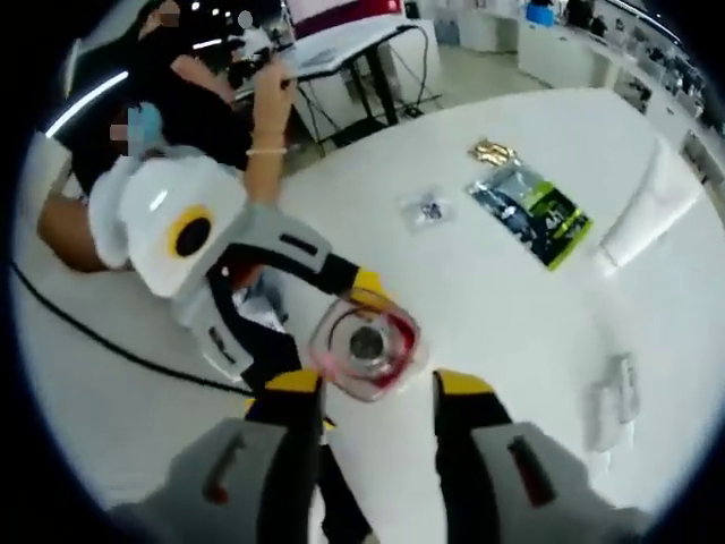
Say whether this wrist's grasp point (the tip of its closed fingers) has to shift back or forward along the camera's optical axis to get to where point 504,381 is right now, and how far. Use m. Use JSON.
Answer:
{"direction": "forward", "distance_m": 0.066}

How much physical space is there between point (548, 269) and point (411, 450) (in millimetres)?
249

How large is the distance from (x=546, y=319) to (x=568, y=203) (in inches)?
6.77

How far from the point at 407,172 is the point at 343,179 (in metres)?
0.10

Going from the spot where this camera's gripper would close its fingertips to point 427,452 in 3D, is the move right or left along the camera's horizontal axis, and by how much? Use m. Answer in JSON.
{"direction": "right", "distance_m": 0.040}

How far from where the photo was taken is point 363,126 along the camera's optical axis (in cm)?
156.4

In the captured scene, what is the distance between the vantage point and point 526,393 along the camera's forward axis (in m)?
0.18

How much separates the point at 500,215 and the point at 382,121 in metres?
1.75

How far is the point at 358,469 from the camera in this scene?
190 mm

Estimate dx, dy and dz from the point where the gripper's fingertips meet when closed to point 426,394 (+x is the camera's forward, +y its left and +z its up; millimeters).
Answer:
(83, -38, -74)

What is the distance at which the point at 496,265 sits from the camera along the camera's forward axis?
0.24m

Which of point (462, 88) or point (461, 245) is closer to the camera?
point (461, 245)

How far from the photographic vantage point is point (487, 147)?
0.32m

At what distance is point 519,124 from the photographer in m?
0.33

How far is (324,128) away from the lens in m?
1.64

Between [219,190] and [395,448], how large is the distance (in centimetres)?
26.4

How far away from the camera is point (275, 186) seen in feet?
1.25

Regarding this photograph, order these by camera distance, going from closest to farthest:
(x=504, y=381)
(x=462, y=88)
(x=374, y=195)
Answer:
(x=504, y=381)
(x=374, y=195)
(x=462, y=88)

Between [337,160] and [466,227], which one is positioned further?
[337,160]

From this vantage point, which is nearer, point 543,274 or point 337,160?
point 543,274

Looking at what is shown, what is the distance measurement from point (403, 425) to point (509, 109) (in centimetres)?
56.8

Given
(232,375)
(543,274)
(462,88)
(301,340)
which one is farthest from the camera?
(462,88)

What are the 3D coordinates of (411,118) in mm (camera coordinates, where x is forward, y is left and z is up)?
(1634, -278, 1192)

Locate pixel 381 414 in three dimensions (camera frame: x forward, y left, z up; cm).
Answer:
(21.4, -0.4, -15.4)

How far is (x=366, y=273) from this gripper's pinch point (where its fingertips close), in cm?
6.0

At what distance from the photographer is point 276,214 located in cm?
14.4

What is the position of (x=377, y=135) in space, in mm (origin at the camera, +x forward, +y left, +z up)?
(400, -1, 247)
